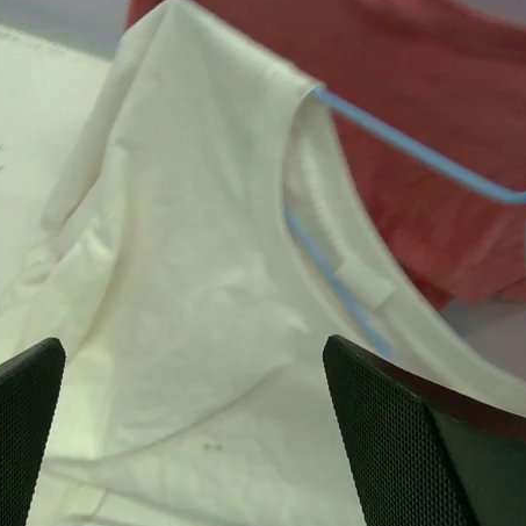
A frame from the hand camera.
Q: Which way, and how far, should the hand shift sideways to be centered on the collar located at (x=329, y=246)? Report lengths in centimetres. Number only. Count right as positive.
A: 7.5
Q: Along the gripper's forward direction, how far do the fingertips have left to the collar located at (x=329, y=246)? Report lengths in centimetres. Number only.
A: 9.8
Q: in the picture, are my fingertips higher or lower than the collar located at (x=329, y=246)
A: lower
